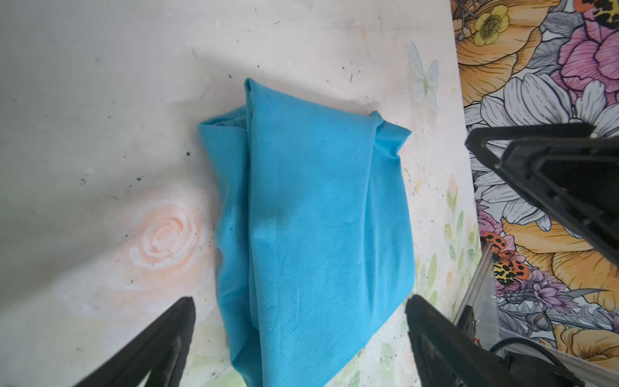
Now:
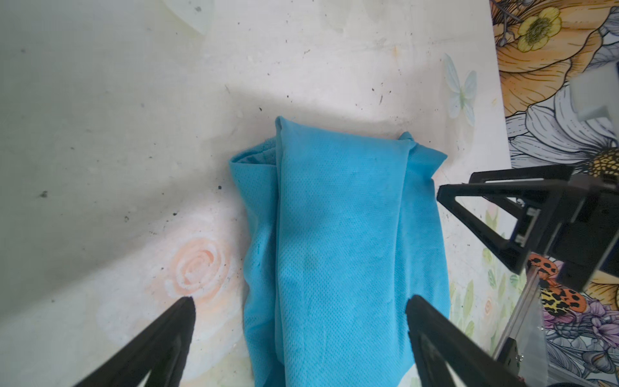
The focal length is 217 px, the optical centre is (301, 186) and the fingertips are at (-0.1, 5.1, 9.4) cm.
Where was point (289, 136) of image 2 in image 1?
[259, 96]
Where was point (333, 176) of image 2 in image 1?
[304, 141]
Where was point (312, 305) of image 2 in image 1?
[286, 266]
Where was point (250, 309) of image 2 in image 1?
[224, 276]
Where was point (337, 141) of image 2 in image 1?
[308, 108]
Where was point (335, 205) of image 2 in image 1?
[306, 170]
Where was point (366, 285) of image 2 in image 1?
[337, 248]
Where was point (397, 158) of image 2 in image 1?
[366, 131]
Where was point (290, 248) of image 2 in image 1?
[262, 210]
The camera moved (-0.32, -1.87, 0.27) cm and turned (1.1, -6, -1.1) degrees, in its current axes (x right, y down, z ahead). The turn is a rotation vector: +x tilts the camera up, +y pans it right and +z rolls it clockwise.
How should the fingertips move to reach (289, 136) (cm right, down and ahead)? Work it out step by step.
In image 1: (259, 96)
Lens distortion: small, but non-square pixels can throw off triangulation
Depth ≈ 12.9 cm
Right of the camera ≈ -0.7 cm
Down from the camera ≈ -2.8 cm
Offset = (right, down, depth) − fingertips = (-0.7, -2.8, 12.9) − (-0.1, 5.1, 9.4) = (-0.6, -7.9, 3.5) cm
Between the fingers? no
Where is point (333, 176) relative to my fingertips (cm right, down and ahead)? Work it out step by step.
In image 1: (304, 141)
Lens distortion: small, but non-square pixels can throw off triangulation
Depth ≈ 14.2 cm
Right of the camera = (x − centre x) × depth / focal length = (333 − 301) × 14.2 / 217 = 2.1 cm
Down from the camera = (y − centre y) × depth / focal length = (176 − 186) × 14.2 / 217 = -0.7 cm
Offset = (right, down, depth) − fingertips = (2.1, -0.7, 14.2) − (-0.1, 5.1, 9.4) = (2.2, -5.8, 4.8) cm
Between the fingers? no
